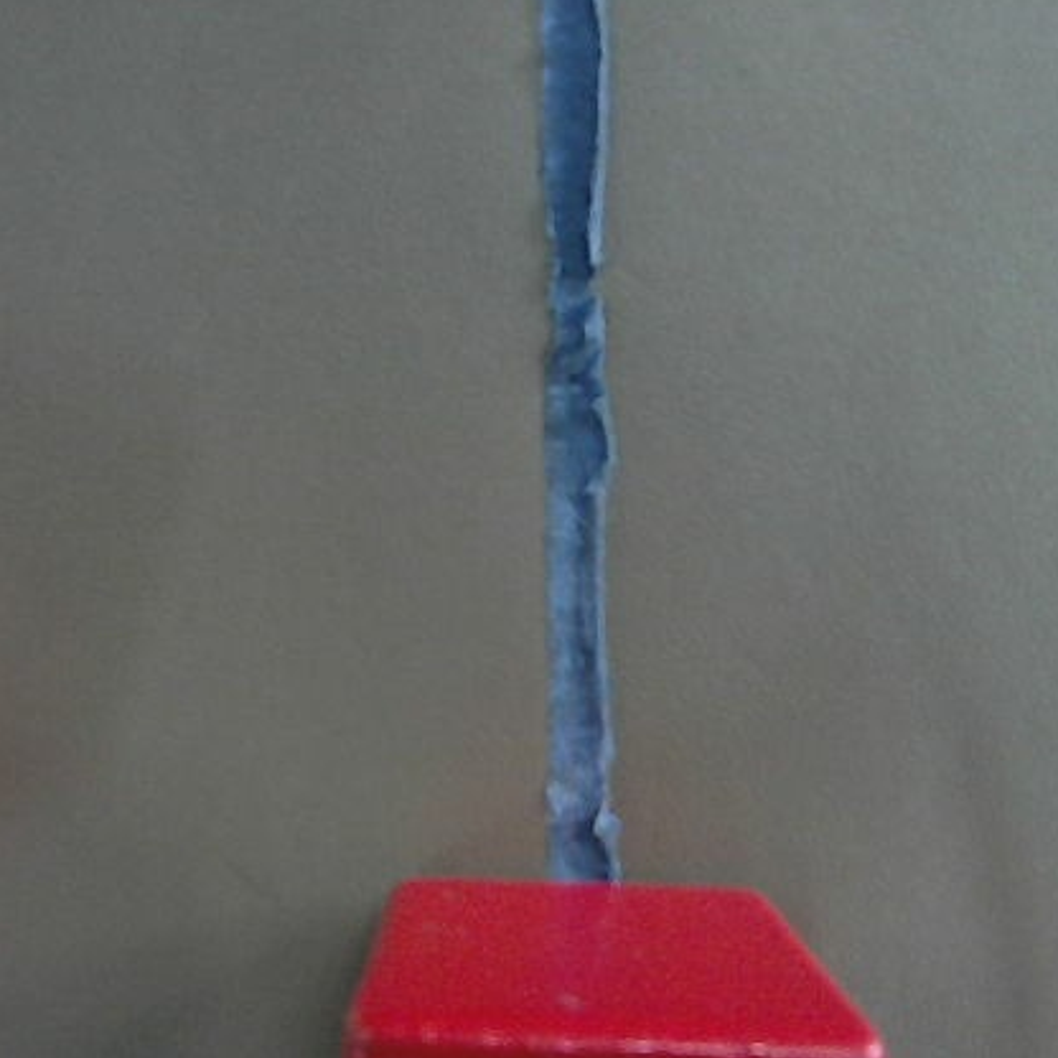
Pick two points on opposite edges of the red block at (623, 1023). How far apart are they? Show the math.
Real size ≈ 5.0 cm
Endpoints: (349, 1023), (868, 1023)
Size in the image = 868 - 349 = 519 px
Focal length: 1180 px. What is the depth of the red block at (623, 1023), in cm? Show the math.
Distance from the camera = focal length · real size / size in the image = 1180 · 5.0 / 519 = 11.4 cm
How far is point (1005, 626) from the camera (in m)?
0.158
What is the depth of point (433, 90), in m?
0.156
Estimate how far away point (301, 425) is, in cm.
15.8
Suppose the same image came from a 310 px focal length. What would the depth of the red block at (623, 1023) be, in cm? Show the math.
Distance from the camera = focal length · real size / size in the image = 310 · 5.0 / 519 = 3.0 cm
